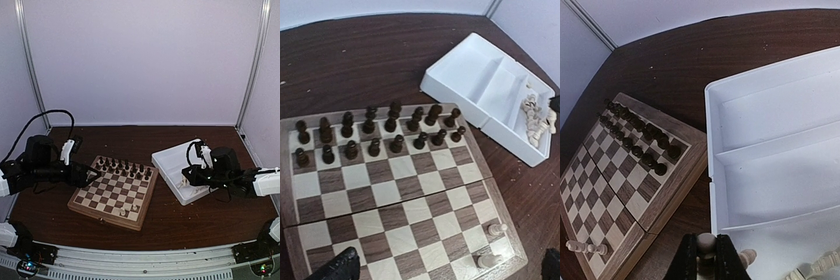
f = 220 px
Which is at a greater distance from the camera, the board at pixel [491, 244] or pixel [453, 52]? Answer: Pixel [453, 52] is deeper.
Which is at a greater distance from the camera, pixel [440, 245] or pixel [309, 271]? Answer: Pixel [440, 245] is deeper.
Which is at a greater distance from the camera, pixel [527, 131] or pixel [364, 139]? Answer: Pixel [527, 131] is deeper.
